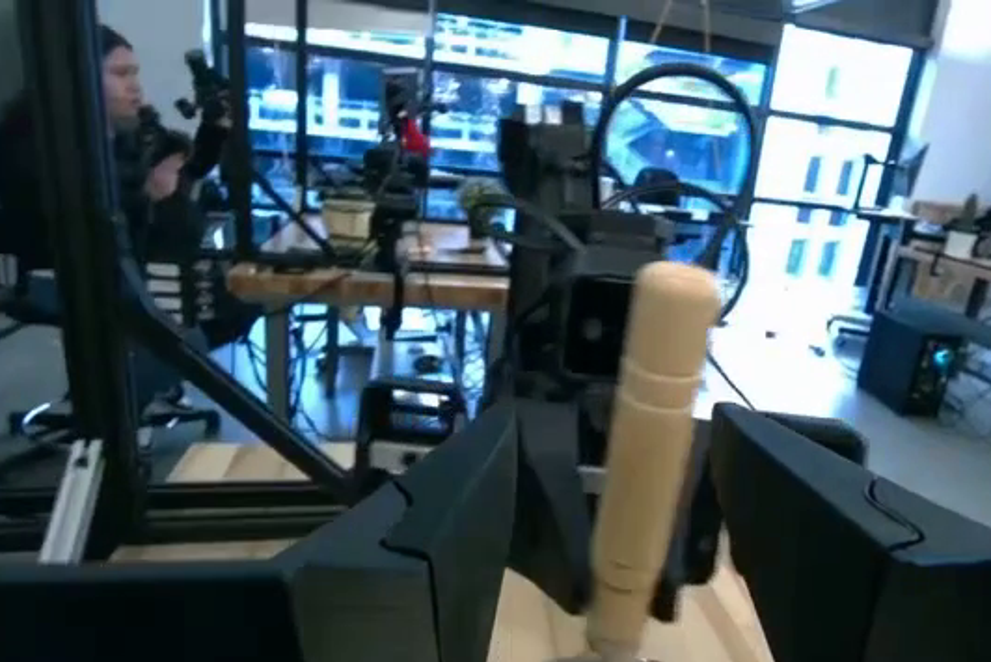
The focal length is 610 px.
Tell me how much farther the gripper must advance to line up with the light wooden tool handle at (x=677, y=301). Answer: 0.9cm.
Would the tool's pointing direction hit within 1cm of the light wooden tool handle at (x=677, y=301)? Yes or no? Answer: No.
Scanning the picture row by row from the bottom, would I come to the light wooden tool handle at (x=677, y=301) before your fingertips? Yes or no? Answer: No.
